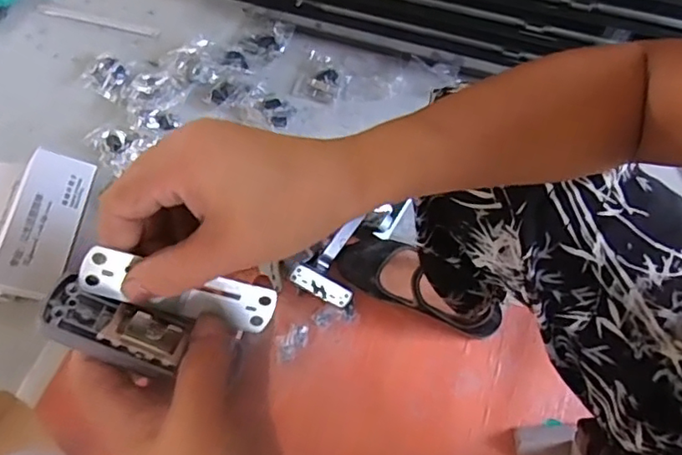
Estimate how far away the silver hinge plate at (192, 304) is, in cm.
28.7
